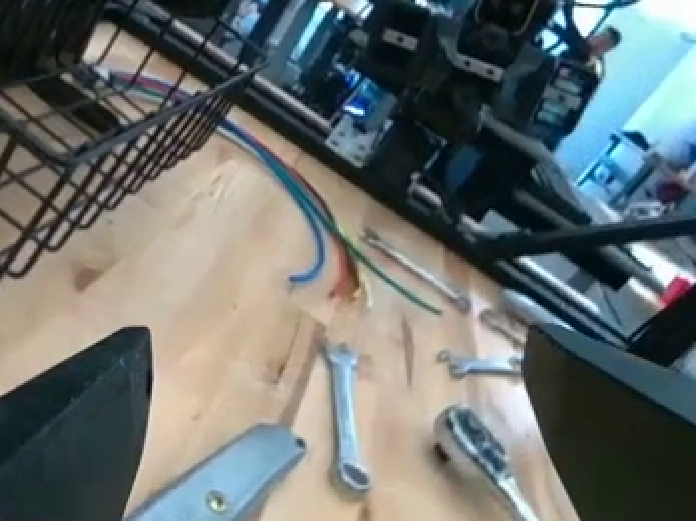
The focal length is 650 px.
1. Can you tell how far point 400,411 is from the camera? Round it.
17 inches
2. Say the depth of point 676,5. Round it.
194 inches
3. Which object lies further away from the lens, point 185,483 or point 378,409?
point 378,409
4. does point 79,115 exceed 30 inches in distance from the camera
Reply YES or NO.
NO
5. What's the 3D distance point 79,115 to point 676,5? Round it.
215 inches
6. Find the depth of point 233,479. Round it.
11 inches
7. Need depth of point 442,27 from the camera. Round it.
22 inches
